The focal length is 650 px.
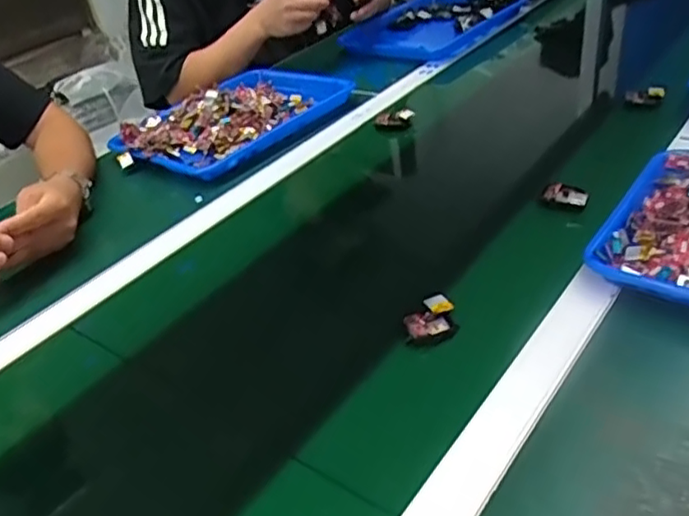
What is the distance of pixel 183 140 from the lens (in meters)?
0.939

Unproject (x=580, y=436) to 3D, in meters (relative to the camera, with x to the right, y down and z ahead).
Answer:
(0.164, 0.124, 0.450)

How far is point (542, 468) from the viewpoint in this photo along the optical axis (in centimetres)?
42.7

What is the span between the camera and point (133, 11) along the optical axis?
116.5 centimetres

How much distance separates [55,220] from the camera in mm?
718

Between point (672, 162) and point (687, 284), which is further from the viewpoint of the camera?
point (672, 162)

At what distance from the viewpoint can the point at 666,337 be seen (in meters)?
0.524

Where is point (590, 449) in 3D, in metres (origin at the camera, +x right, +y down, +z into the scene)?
(0.168, 0.131, 0.441)

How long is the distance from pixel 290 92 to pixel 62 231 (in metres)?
0.475

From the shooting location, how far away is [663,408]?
46.8cm

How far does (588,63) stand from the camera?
1.725m

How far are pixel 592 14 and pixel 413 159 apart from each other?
1230 mm

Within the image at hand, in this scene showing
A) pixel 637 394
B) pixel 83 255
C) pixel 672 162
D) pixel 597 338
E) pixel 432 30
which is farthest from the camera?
pixel 432 30

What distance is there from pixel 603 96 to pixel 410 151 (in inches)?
32.76

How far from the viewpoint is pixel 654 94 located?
85.1 centimetres

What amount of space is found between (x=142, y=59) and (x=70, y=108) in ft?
3.777

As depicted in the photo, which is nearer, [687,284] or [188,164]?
[687,284]

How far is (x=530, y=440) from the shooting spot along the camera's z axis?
447 mm

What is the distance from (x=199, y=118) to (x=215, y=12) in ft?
1.145

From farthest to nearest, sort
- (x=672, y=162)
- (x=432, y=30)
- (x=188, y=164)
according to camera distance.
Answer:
1. (x=432, y=30)
2. (x=188, y=164)
3. (x=672, y=162)

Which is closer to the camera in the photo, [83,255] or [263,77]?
[83,255]

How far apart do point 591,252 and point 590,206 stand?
130mm

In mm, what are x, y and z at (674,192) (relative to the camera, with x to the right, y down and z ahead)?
(328, -65, 644)
